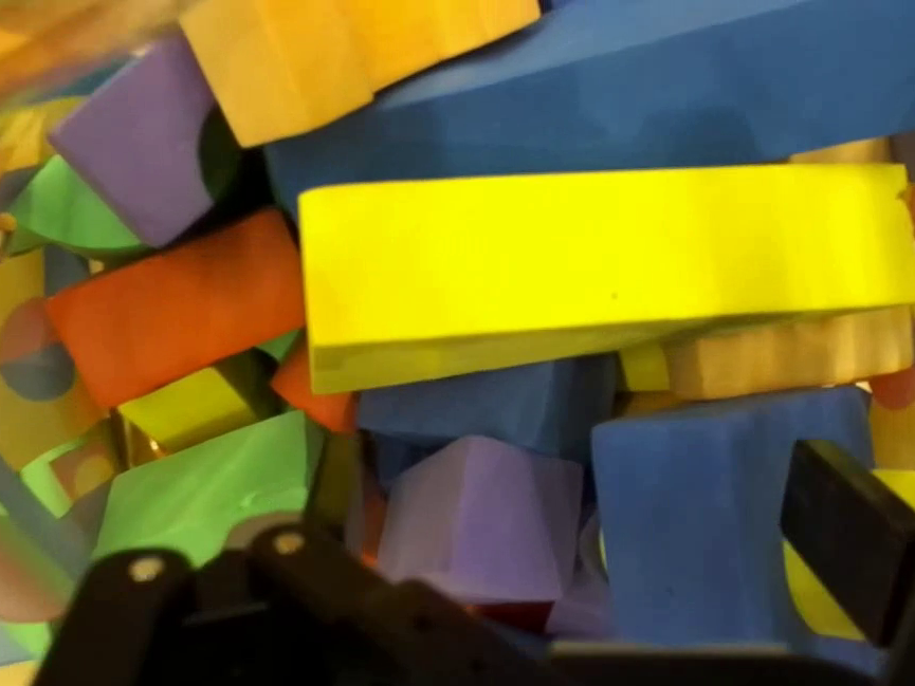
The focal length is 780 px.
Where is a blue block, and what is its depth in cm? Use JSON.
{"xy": [637, 82], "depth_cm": 19.2}
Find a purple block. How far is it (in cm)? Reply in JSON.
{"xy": [481, 514], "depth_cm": 20.7}
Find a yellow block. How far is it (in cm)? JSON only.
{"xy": [481, 273], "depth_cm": 17.4}
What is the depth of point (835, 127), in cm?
19.8
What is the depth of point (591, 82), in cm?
19.3
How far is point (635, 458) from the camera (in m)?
0.185
